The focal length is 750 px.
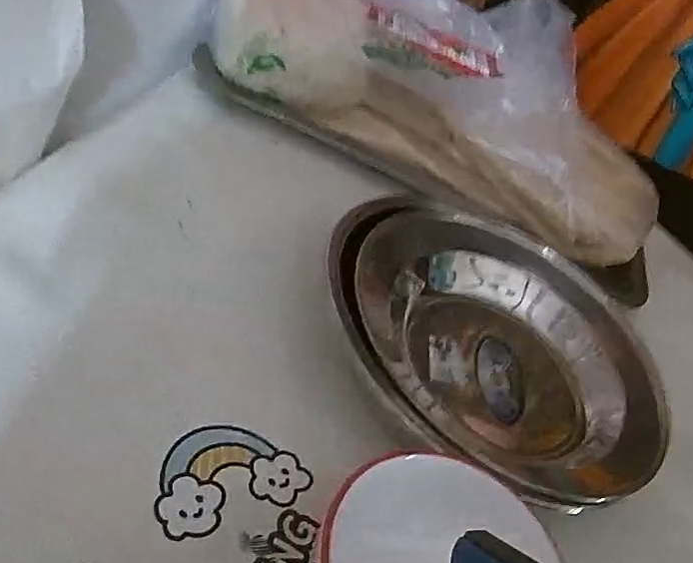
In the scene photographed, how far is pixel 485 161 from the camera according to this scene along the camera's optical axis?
405mm

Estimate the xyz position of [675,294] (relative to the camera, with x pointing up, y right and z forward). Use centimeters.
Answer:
(-0.4, 23.2, 48.9)

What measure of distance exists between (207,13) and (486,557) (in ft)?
1.175

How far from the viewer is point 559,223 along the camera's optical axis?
1.335ft

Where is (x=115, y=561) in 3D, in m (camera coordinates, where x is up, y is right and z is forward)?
(-0.079, -0.064, 0.194)

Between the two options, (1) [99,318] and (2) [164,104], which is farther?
(2) [164,104]

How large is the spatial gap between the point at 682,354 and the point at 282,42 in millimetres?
299

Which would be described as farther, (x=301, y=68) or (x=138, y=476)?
(x=301, y=68)

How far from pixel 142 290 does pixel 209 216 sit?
2.44 inches

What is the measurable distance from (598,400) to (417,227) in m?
0.114

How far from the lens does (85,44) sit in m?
0.305

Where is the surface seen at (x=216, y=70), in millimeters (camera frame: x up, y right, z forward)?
(118, -69, 399)

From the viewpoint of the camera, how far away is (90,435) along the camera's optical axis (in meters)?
0.220

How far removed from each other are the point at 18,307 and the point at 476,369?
18.8 centimetres

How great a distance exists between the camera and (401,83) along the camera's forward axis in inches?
15.24

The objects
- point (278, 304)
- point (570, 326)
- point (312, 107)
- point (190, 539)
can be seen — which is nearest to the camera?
point (190, 539)

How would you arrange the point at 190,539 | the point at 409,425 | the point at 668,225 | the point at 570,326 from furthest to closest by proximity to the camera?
the point at 668,225 → the point at 570,326 → the point at 409,425 → the point at 190,539

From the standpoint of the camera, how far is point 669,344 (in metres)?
0.435

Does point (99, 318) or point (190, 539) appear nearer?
point (190, 539)

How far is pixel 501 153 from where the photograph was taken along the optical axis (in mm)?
404

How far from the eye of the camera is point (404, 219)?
1.099ft

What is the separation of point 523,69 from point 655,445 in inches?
9.03

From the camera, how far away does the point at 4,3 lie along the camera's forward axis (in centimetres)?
22.3
